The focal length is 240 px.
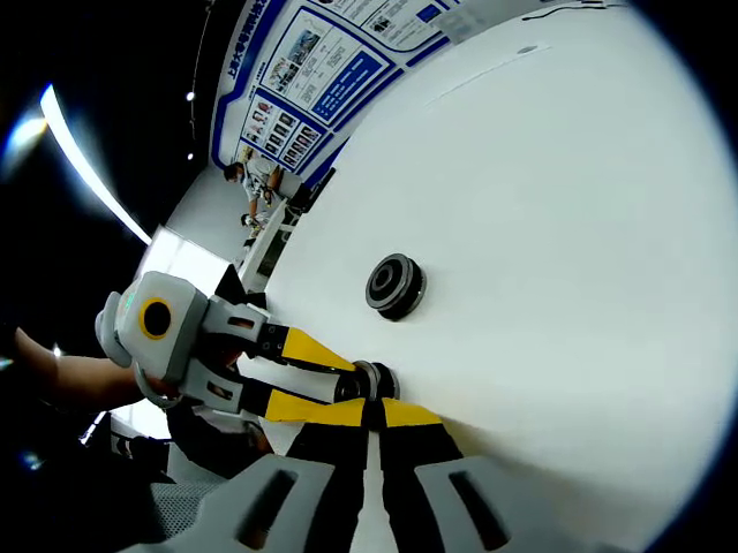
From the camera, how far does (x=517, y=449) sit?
0.069 m

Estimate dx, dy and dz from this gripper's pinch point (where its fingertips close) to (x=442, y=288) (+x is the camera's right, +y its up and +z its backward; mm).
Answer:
(38, 59, -21)

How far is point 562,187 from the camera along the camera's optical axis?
102mm

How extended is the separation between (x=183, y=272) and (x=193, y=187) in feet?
5.626

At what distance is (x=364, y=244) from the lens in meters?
0.256

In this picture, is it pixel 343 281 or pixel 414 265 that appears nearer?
pixel 414 265

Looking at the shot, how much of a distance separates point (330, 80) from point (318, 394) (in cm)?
268.7

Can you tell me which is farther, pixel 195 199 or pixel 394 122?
pixel 195 199

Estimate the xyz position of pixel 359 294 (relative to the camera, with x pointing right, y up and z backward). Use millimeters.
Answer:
(-13, -9, -218)

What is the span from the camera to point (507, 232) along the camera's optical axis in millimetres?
124

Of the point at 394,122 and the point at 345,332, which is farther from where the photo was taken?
the point at 394,122

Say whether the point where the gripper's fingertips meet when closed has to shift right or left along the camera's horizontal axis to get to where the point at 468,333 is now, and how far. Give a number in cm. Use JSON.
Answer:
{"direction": "right", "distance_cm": 4.5}

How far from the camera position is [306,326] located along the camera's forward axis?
27.6 centimetres

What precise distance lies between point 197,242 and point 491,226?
4939 mm

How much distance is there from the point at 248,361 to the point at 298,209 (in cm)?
199.7

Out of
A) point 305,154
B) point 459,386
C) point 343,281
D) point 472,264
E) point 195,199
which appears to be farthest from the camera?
point 195,199

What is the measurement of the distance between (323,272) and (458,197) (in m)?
0.199

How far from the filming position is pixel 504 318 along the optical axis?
0.105m

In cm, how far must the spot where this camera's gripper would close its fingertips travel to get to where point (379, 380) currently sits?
0.8

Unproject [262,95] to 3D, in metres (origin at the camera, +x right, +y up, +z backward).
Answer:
(-1.346, 2.285, -2.047)

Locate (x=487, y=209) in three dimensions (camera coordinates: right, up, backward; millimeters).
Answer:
(75, 50, -144)

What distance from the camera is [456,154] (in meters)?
0.202

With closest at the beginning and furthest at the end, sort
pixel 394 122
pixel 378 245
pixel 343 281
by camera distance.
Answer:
pixel 378 245, pixel 343 281, pixel 394 122

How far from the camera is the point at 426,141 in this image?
270 millimetres

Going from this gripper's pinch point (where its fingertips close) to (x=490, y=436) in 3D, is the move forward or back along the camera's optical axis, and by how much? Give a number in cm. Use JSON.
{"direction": "back", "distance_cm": 4.4}

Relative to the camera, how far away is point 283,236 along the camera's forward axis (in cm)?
211.8

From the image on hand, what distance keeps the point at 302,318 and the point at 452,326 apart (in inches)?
8.55
